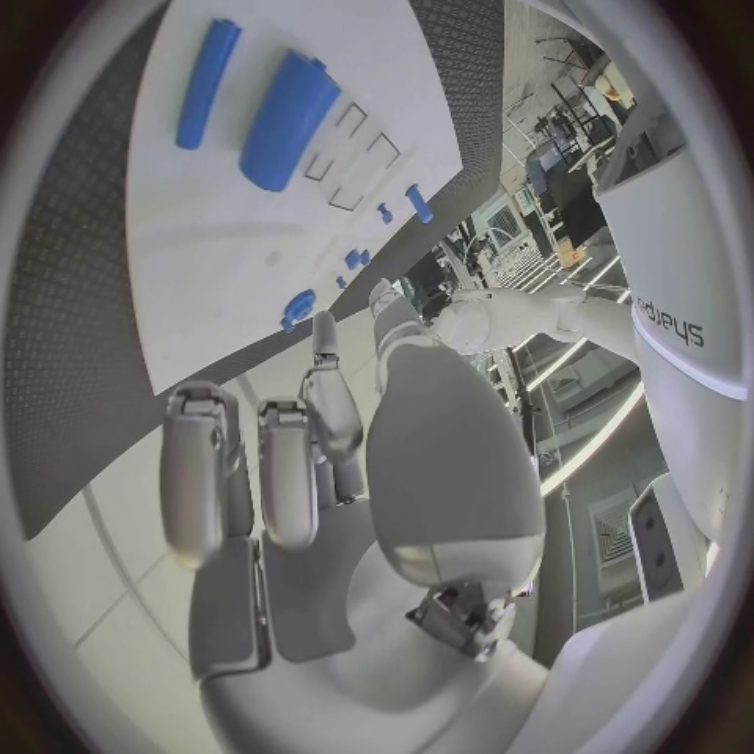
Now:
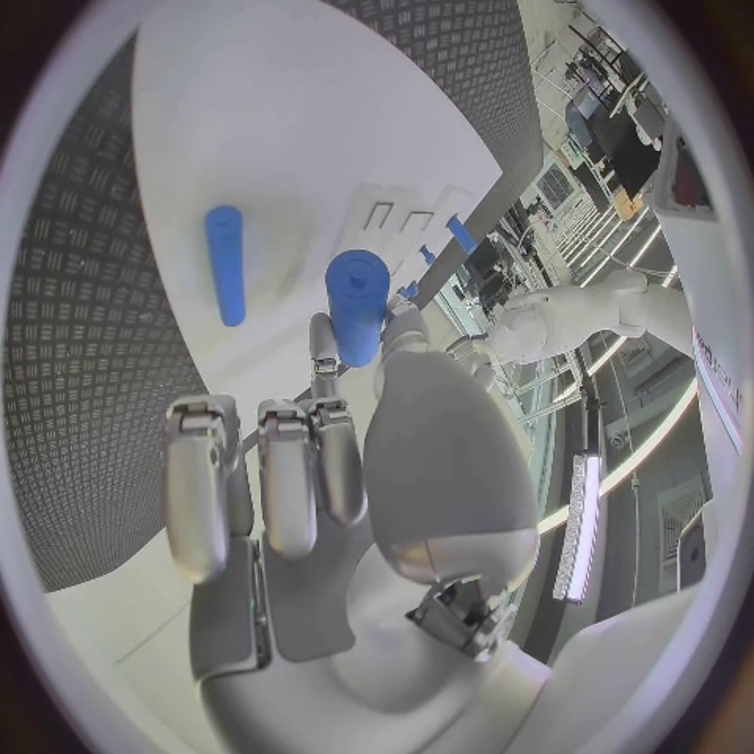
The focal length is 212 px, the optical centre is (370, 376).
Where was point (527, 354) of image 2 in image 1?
[469, 343]
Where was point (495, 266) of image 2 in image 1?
[440, 285]
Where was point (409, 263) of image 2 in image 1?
[367, 218]
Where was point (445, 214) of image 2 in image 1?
[407, 177]
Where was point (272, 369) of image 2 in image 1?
[204, 283]
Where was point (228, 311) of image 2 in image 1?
[189, 115]
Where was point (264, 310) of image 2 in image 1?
[215, 173]
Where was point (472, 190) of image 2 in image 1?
[434, 166]
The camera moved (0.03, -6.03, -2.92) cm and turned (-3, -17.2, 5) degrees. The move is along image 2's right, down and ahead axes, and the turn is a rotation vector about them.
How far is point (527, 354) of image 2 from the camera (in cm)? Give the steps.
Match in image 1: (469, 343)
Lens distortion: too large to triangulate
Depth by eye ≈ 32.5 cm
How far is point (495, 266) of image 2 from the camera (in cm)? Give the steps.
Match in image 1: (440, 285)
Lens distortion: too large to triangulate
Depth by eye ≈ 137.5 cm
